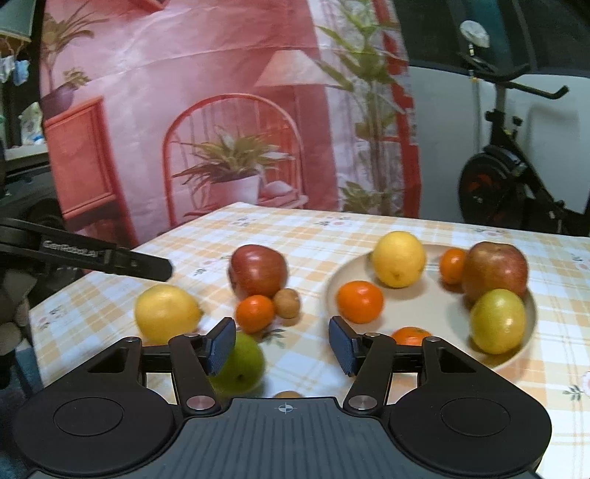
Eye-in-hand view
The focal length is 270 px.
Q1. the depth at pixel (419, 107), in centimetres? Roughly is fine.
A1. 117

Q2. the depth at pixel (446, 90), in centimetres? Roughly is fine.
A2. 111

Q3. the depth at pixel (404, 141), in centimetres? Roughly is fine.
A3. 88

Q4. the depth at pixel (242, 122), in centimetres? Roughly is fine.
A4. 69

